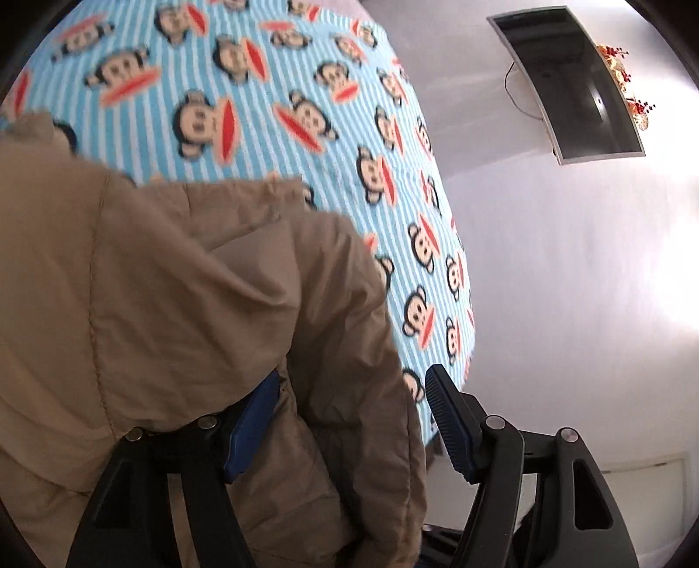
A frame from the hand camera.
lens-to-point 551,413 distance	43.7 in
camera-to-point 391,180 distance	13.7 in
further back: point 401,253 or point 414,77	Point 414,77
